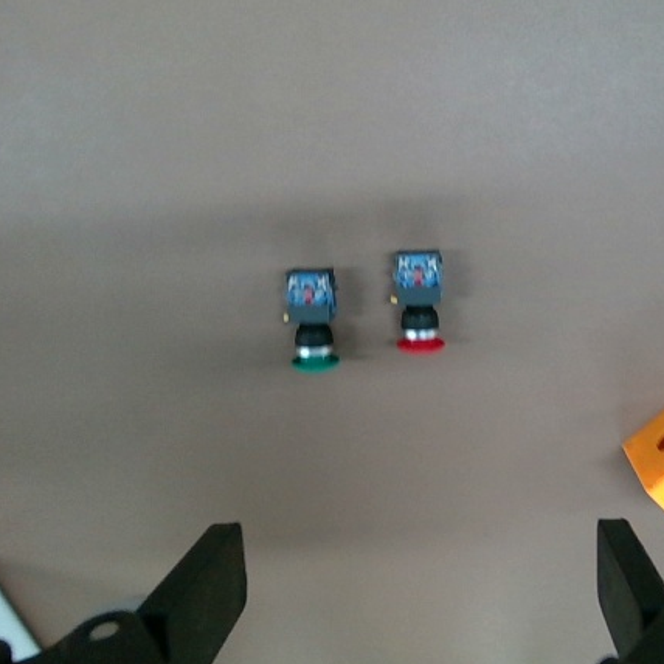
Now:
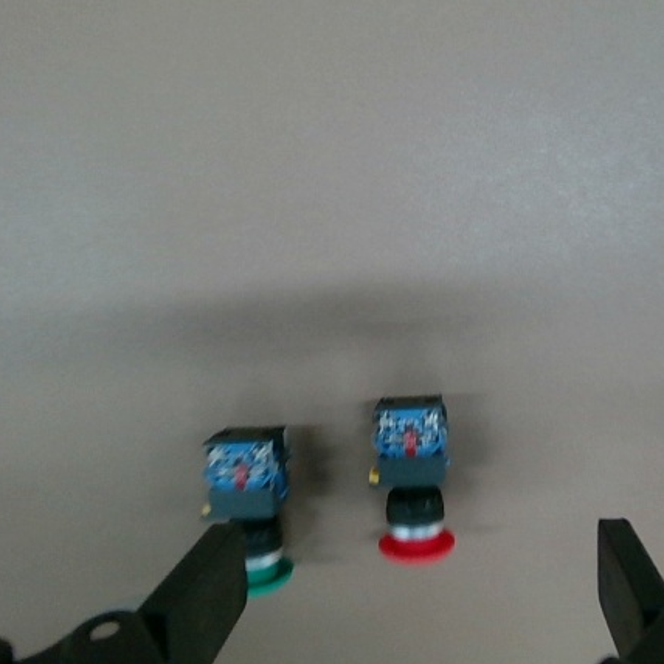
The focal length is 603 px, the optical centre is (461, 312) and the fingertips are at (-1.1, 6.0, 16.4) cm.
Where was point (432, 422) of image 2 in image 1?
[432, 264]
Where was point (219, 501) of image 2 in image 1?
[294, 312]
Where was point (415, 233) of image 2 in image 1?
[423, 138]
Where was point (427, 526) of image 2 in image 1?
[427, 331]
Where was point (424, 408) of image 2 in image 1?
[427, 255]
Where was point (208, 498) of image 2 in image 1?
[287, 310]
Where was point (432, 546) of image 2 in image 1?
[430, 344]
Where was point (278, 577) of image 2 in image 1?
[330, 362]
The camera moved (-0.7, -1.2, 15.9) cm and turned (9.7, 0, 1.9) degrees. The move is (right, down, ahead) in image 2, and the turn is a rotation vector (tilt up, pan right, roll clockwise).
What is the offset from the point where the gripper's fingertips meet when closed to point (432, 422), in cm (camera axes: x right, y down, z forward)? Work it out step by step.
Same point in image 1: (432, 264)
Lens distortion: small
Corrected for the turn = (432, 264) rotated by (-9.7, 0, -1.9) degrees = (432, 367)
Shift in y = 367 − 422 = -55 px
Pixels from centre = 367 − 312 = 55 px
Depth = (focal length × move down − pixels from centre × move ahead) ÷ shift = (603 × (-1.2) − 55 × 15.9) ÷ (-55) = (-723.6 − 874.5) ÷ (-55) = -1598.1 ÷ (-55) = 29.1 cm
Right of the camera = (x − centre x) × depth ÷ focal length = (432 − 461) × 29.1 ÷ 603 = -1.4 cm
Down from the camera = (y − centre y) × depth ÷ focal length = (422 − 312) × 29.1 ÷ 603 = 5.3 cm
From the fingertips = (right, down, depth) − fingertips = (-1.4, 5.3, 29.1) − (-1.1, 6.0, 16.4) = (-0.3, -0.7, 12.7) cm
Would the fingertips close on that exact spot? no
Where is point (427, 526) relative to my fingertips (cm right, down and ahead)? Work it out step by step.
Same point in image 1: (427, 331)
Lens distortion: small
Corrected for the turn = (427, 331) rotated by (-9.7, 0, -1.9) degrees = (429, 436)
Shift in y = 436 − 526 = -90 px
Pixels from centre = 436 − 312 = 124 px
Depth = (focal length × move down − pixels from centre × move ahead) ÷ shift = (603 × (-1.2) − 124 × 15.9) ÷ (-90) = (-723.6 − 1971.6) ÷ (-90) = -2695.2 ÷ (-90) = 29.9 cm
Right of the camera = (x − centre x) × depth ÷ focal length = (427 − 461) × 29.9 ÷ 603 = -1.7 cm
Down from the camera = (y − centre y) × depth ÷ focal length = (526 − 312) × 29.9 ÷ 603 = 10.6 cm
From the fingertips = (right, down, depth) − fingertips = (-1.7, 10.6, 29.9) − (-1.1, 6.0, 16.4) = (-0.6, 4.6, 13.5) cm
Would the fingertips close on that exact spot? no
